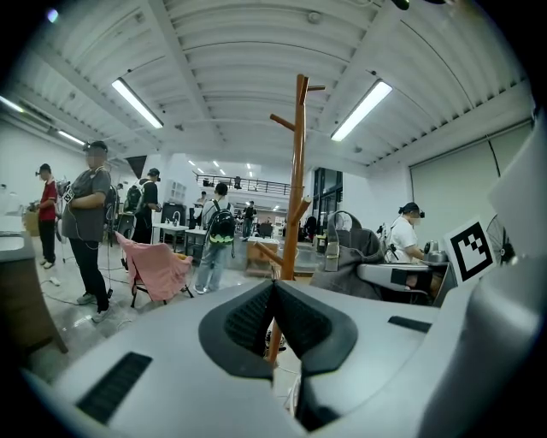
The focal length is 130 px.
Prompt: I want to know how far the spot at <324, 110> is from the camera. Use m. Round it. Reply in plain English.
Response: 1.7 meters or so.

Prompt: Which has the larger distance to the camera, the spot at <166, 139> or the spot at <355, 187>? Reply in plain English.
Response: The spot at <355, 187> is further.

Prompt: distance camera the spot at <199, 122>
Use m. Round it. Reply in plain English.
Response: Close to 2.1 meters.

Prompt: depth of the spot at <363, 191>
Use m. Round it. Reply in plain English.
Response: Somewhere near 3.5 meters.

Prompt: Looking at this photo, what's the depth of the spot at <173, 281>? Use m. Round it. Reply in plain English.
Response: I'd estimate 1.2 meters.

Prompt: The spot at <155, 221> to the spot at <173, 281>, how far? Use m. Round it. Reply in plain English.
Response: The distance is about 3.0 meters.

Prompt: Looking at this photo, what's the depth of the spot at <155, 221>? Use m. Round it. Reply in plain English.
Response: The camera is 3.0 meters from the spot at <155, 221>.

